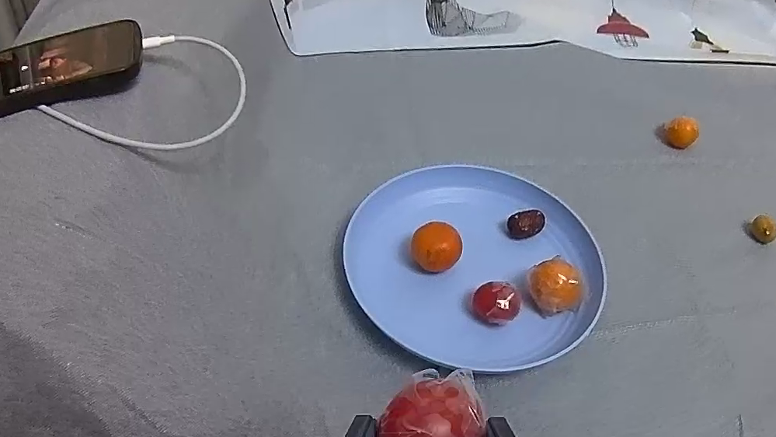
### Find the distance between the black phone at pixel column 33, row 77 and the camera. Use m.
approximately 0.283m

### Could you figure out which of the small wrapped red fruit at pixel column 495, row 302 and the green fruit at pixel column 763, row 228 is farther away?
the green fruit

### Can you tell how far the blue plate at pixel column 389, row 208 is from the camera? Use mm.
approximately 462mm

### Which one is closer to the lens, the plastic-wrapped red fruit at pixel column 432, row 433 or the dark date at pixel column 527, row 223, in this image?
the plastic-wrapped red fruit

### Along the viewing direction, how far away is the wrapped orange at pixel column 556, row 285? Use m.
approximately 0.410m

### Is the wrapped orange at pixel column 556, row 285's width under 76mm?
yes

